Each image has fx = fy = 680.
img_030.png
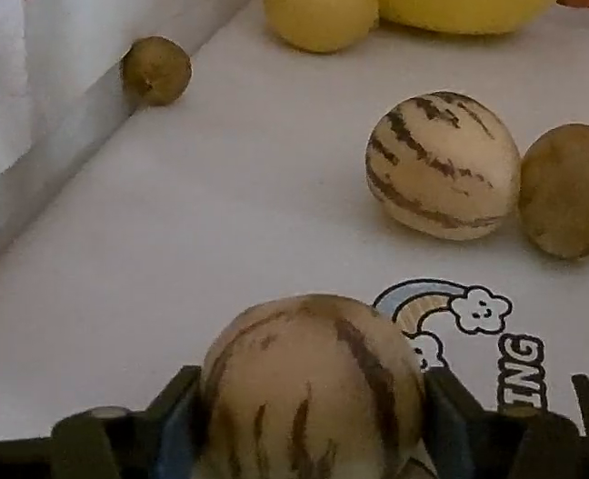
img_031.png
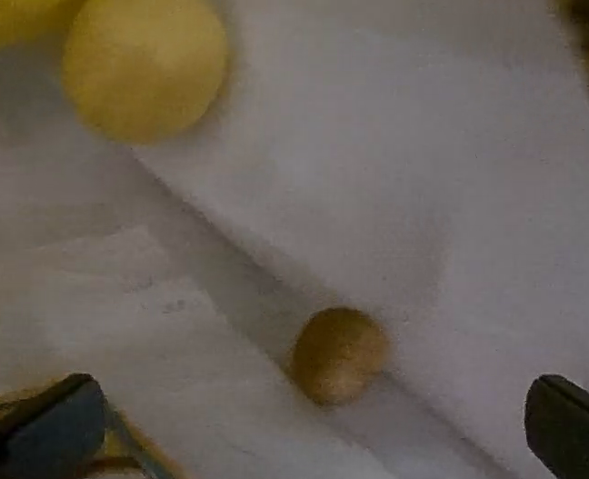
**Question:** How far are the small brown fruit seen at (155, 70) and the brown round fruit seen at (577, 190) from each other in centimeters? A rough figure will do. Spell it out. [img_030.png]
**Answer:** Eighteen centimetres

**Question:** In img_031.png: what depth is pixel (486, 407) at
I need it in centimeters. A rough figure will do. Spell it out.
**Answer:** Twenty centimetres

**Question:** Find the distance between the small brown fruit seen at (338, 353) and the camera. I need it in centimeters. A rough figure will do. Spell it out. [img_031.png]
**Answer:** Twenty-one centimetres

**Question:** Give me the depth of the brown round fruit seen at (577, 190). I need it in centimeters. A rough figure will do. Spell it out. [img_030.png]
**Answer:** Twenty-one centimetres

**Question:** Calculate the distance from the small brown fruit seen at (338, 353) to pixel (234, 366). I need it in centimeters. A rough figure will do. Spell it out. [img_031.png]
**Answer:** Four centimetres

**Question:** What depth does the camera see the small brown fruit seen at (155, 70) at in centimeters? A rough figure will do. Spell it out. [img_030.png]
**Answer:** Twenty-eight centimetres

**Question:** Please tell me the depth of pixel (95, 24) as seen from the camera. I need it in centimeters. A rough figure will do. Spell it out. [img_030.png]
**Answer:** Twenty-three centimetres

